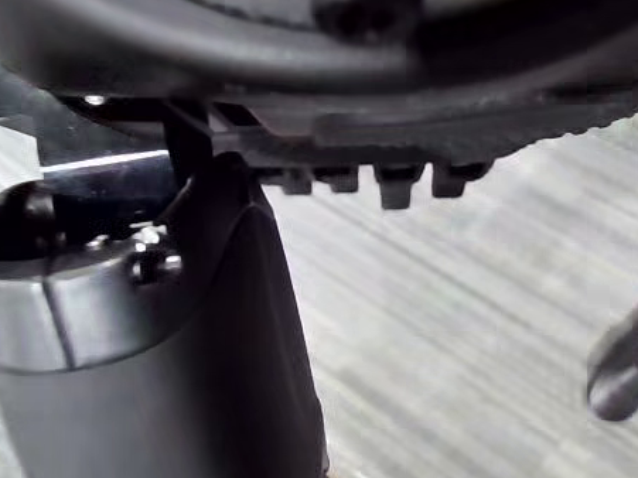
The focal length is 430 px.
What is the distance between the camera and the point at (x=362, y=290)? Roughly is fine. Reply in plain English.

Relative to the camera, the point at (x=362, y=290) sits at a depth of 0.68 m.

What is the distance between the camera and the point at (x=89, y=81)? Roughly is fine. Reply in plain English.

Relative to the camera, the point at (x=89, y=81) sits at a depth of 0.06 m.

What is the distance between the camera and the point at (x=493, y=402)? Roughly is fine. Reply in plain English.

Relative to the camera, the point at (x=493, y=402) sits at a depth of 0.66 m.

